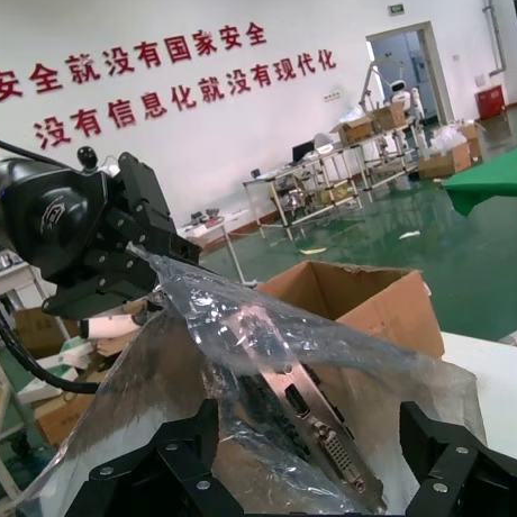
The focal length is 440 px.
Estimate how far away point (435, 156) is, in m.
4.871
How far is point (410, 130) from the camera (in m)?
5.550
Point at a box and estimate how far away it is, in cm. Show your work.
Pixel: (453, 162)
Edge pixels: (419, 171), (469, 155)
Apparent size = √((469 - 419)² + (171 - 155)²) = 52 px
Real size ≈ 55.4 cm
Depth = focal length × real size / apparent size = 440 × 55.4 / 52 = 468.8 cm
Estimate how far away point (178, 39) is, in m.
4.953
